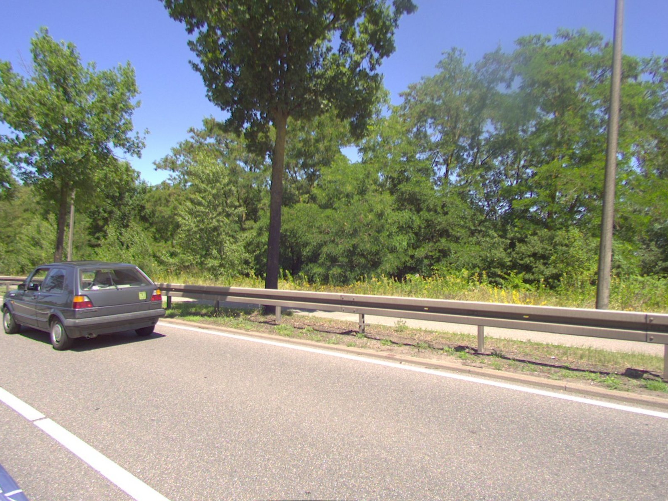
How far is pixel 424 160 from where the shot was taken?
69.5 feet

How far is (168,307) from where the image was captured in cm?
605

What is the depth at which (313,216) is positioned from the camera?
18.6 metres

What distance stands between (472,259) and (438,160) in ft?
31.9

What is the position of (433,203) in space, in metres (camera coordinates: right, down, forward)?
(4.50, -2.08, 19.11)

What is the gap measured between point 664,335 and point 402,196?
15863 millimetres

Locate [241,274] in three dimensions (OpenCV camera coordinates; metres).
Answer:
(-5.22, 1.29, 23.14)

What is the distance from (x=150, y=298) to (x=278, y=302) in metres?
2.54

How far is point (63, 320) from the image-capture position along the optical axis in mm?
6091

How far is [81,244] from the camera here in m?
35.1

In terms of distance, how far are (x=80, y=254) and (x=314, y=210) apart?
24.6 m

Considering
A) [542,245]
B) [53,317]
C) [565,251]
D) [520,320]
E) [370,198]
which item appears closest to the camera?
[520,320]

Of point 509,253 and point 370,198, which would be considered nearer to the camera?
point 509,253

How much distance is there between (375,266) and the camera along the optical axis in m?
19.8

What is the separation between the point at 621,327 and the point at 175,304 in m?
5.70

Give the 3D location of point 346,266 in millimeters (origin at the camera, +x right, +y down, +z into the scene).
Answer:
(518, 702, 18279)

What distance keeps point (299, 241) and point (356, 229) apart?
9.36 ft

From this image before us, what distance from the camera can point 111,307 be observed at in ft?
17.9

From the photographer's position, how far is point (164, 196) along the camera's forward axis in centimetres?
3272

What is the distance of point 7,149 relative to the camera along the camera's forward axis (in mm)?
14208

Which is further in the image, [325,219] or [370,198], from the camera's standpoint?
[370,198]

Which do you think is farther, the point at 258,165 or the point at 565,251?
the point at 258,165

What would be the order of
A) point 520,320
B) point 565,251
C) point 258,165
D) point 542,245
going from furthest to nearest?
point 258,165 → point 542,245 → point 565,251 → point 520,320
